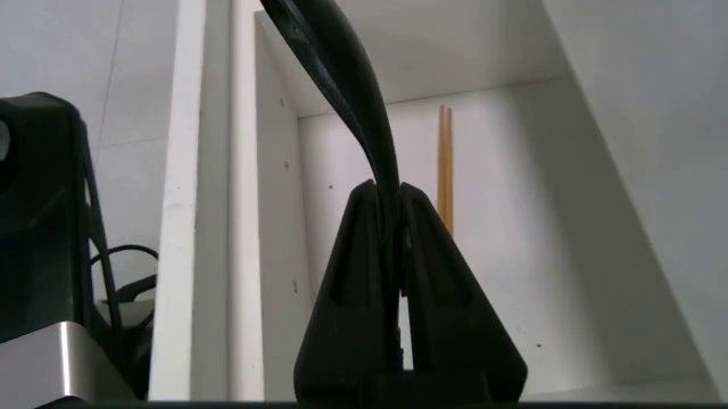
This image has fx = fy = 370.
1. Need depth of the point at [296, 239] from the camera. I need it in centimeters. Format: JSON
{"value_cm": 30.3}
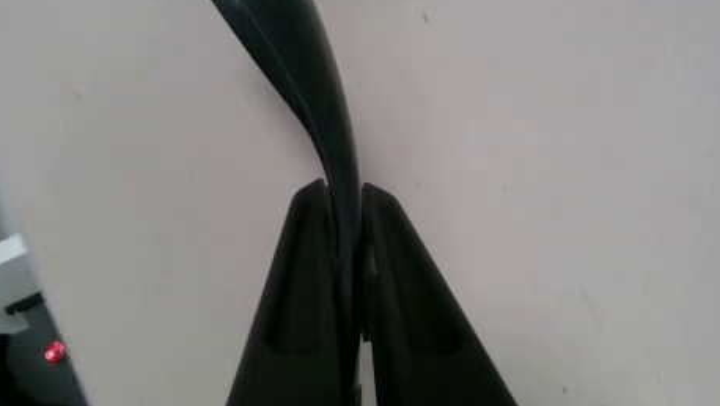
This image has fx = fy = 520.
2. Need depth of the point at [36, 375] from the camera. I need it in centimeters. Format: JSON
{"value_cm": 61.1}
